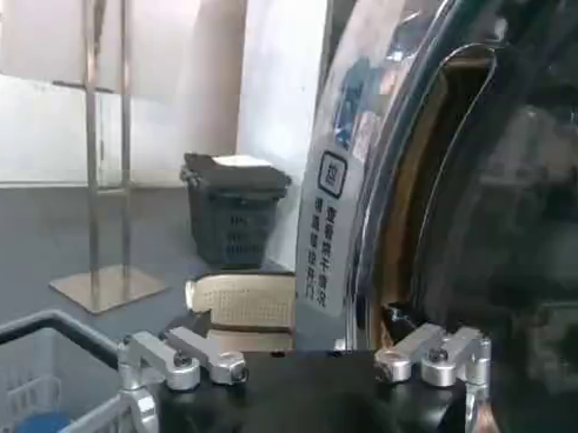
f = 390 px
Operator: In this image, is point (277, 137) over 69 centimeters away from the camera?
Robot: yes
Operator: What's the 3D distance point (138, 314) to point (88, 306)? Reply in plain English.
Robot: About 16 centimeters apart.
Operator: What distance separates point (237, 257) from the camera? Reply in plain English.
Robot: 166 centimeters, roughly.
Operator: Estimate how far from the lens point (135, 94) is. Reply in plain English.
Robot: 133 centimeters.
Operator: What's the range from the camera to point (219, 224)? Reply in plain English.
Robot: About 157 centimeters.
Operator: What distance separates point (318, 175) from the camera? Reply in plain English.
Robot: 20 centimeters from the camera.
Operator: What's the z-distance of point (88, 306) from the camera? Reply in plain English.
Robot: The depth is 118 centimeters.
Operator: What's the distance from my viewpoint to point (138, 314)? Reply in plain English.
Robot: The camera is 117 centimeters from point (138, 314).
